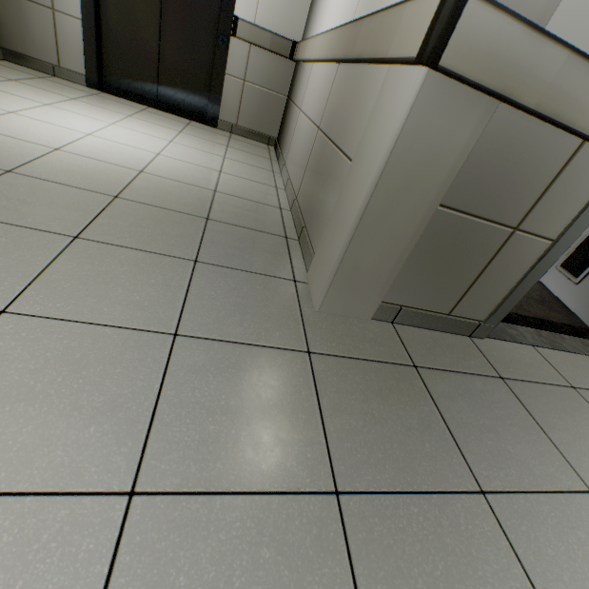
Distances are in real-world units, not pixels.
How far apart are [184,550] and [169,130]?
359cm

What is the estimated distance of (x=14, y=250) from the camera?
1.16 meters

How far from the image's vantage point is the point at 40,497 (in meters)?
0.62

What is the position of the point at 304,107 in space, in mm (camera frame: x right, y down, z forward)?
(93, -1626, 2674)

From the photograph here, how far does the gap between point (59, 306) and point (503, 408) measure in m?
1.76

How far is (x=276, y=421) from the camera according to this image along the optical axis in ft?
3.03

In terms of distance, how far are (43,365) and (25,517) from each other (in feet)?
1.25

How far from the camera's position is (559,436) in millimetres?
1260

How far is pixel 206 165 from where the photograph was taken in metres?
2.69

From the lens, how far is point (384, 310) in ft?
4.93

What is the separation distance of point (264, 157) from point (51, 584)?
369 cm

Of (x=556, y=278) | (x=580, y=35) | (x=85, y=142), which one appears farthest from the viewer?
(x=556, y=278)

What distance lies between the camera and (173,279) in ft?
4.29

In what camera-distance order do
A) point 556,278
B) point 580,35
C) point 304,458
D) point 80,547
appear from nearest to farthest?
point 80,547, point 304,458, point 580,35, point 556,278

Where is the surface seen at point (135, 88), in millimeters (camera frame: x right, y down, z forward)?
(-1944, -2516, 3776)

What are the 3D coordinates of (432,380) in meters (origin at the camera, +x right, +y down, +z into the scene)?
(0.59, 0.37, 1.30)

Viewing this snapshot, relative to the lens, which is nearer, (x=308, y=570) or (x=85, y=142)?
(x=308, y=570)

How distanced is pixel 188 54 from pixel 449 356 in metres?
4.31

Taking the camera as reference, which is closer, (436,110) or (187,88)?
(436,110)

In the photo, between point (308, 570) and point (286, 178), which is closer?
point (308, 570)

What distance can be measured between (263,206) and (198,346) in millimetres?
1505

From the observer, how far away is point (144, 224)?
5.22ft

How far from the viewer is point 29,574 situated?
21.2 inches
